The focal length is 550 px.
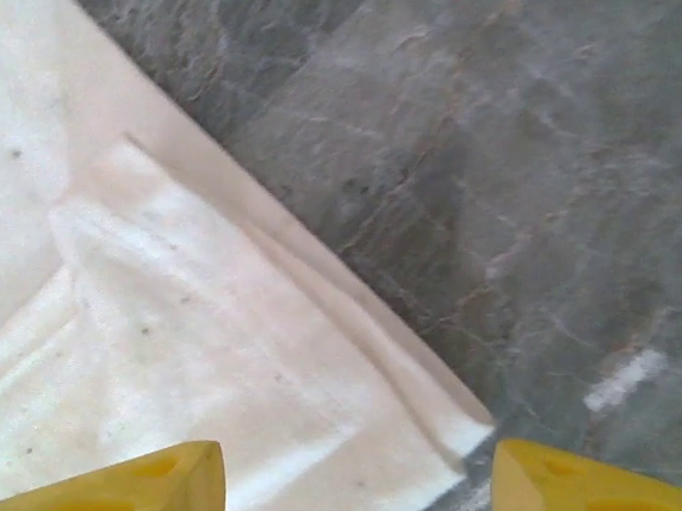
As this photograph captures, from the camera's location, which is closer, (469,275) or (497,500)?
(497,500)

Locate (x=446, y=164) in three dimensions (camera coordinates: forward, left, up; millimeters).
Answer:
(134, -26, 22)

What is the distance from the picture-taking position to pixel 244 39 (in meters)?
0.136

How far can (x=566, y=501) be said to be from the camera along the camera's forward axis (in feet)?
0.223

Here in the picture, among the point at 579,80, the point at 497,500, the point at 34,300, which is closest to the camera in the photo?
the point at 497,500

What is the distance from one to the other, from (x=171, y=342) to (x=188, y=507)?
0.075 m

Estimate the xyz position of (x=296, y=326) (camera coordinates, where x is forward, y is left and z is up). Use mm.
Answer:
(141, 11, -18)

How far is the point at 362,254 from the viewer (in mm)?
139

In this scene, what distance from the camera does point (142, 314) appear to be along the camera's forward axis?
0.146m

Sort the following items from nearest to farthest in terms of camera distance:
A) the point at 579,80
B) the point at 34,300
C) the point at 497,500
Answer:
the point at 497,500, the point at 579,80, the point at 34,300

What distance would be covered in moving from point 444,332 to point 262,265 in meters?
0.049

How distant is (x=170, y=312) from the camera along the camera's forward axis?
0.476ft

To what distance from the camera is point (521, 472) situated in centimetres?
7.7

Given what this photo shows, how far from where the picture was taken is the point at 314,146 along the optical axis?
0.451 feet

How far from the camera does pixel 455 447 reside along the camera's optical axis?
14.1 centimetres

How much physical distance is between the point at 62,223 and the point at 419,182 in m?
0.094

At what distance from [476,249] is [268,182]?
55 millimetres

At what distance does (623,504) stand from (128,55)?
0.142m

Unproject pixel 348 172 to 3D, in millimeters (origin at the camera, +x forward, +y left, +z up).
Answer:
(137, -2, 21)

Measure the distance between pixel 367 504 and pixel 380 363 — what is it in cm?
3.9

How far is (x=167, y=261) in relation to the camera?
0.142 m

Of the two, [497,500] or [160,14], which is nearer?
[497,500]

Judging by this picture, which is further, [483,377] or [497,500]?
[483,377]
